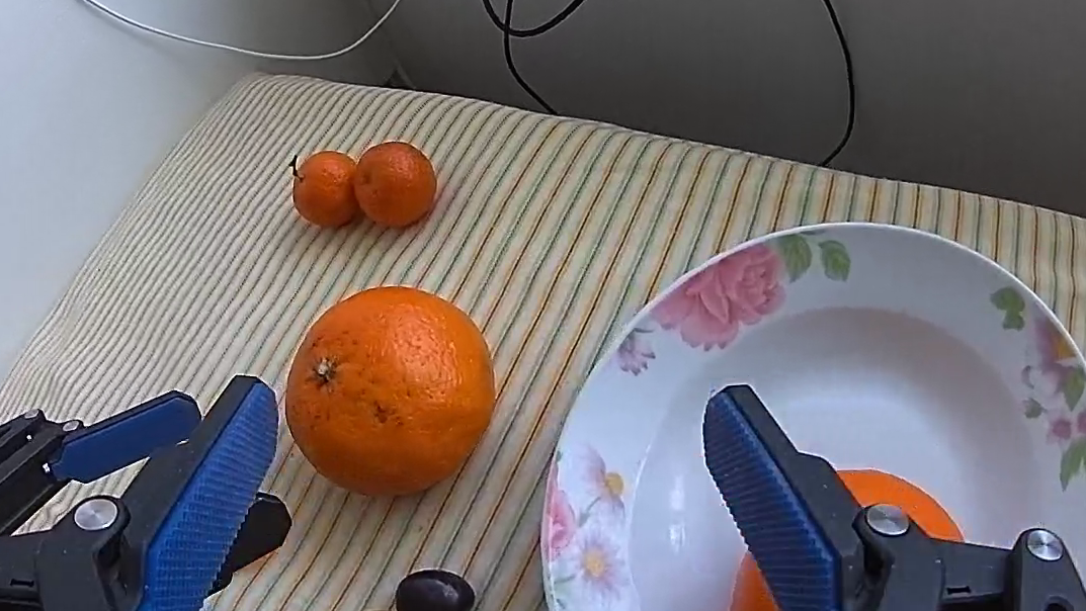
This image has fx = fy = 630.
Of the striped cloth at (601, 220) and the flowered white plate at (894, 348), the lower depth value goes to the flowered white plate.
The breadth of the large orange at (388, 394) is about 2.6 in.
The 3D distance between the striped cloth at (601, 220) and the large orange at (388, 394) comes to 4.8 in.
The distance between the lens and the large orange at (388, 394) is 7.0 in.
